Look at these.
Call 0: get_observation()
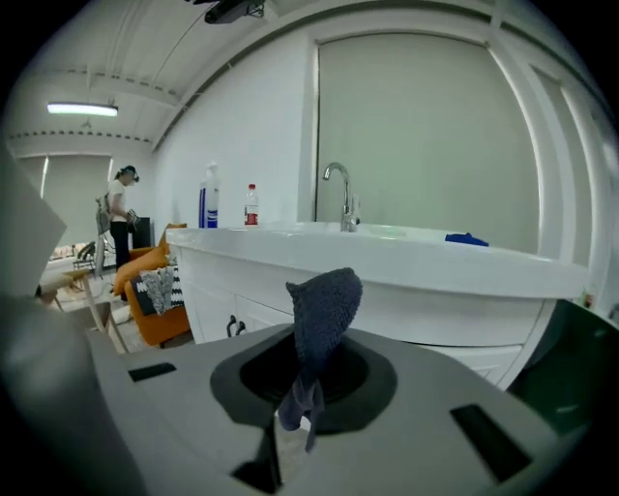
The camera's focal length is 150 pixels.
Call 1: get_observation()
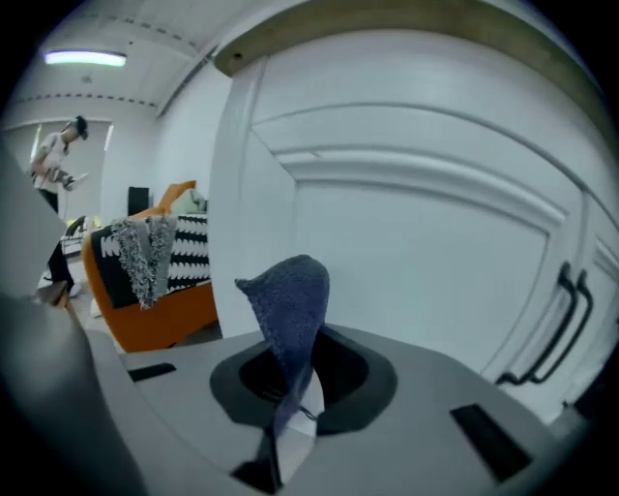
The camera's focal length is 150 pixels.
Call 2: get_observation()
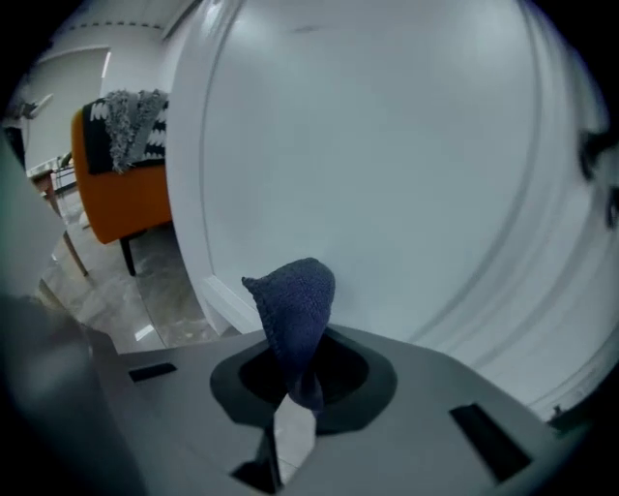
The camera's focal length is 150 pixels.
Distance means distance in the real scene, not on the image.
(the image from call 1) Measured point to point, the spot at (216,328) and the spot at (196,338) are 0.11 metres apart.
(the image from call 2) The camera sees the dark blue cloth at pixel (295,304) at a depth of 0.07 metres.
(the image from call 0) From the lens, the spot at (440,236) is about 0.43 metres away.
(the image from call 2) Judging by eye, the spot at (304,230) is 0.07 metres from the camera.
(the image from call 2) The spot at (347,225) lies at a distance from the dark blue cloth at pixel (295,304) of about 0.05 metres.
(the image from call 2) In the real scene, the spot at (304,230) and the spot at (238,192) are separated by 0.05 metres, point to point.
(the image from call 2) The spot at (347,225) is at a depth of 0.06 metres.
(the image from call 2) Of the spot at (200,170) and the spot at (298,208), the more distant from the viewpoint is the spot at (200,170).
